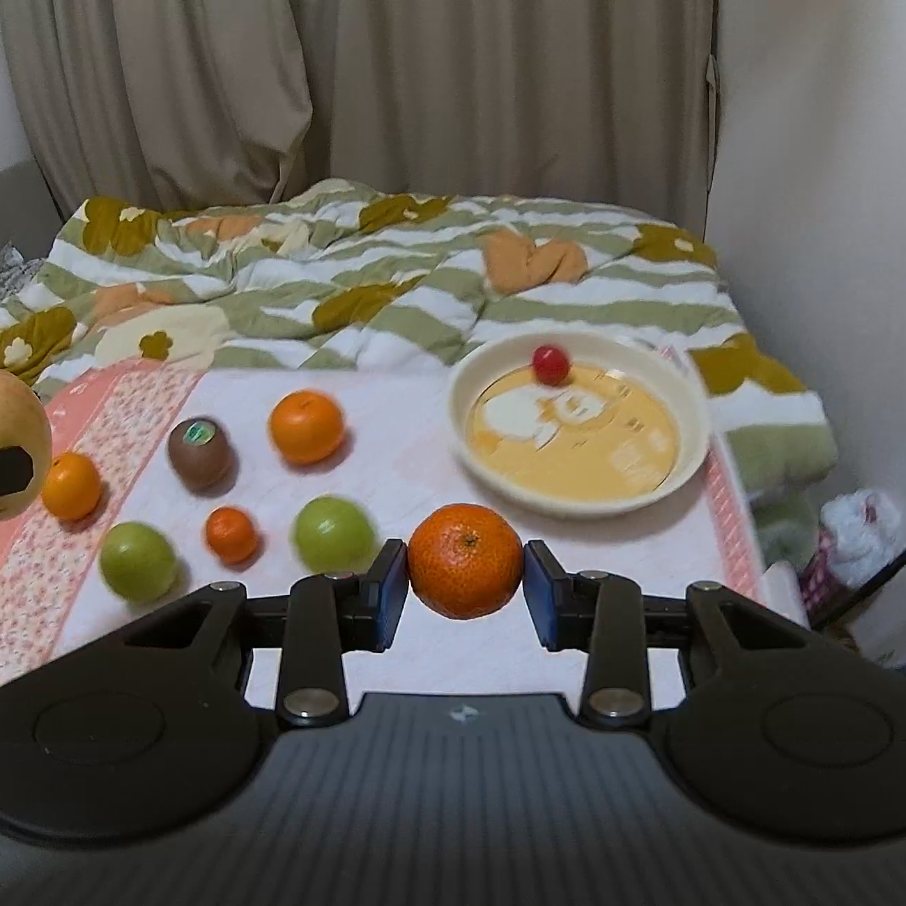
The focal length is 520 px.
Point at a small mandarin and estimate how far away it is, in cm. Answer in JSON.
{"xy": [465, 562], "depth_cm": 12.7}
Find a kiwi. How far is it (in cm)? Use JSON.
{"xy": [200, 455], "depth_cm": 35.1}
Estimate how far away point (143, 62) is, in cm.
100.8
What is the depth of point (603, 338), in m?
0.444
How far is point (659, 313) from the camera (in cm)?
85.2
